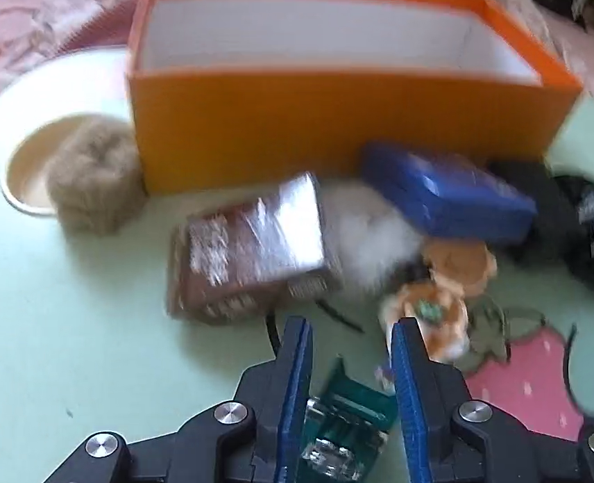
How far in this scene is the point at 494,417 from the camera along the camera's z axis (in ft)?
0.242

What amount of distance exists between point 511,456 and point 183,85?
15.5cm

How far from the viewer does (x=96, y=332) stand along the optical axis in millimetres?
153

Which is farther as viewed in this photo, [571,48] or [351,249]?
[571,48]

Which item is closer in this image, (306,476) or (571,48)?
(306,476)

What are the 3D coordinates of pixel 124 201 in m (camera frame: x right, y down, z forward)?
(-0.075, -0.016, 0.173)

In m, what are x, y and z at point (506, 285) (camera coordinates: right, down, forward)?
(0.100, 0.022, 0.187)

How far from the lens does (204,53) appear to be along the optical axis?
0.257m

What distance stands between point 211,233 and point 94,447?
99mm

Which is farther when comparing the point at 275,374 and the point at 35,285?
the point at 35,285

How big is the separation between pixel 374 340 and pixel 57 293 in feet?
0.439

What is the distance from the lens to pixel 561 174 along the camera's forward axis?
205 mm

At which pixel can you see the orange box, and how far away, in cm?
(337, 119), 17.7 cm

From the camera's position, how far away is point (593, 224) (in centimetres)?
18.2

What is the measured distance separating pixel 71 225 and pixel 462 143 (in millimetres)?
194

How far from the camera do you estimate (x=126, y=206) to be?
0.176 m

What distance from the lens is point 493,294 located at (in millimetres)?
183

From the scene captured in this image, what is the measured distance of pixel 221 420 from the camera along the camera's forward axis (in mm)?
79
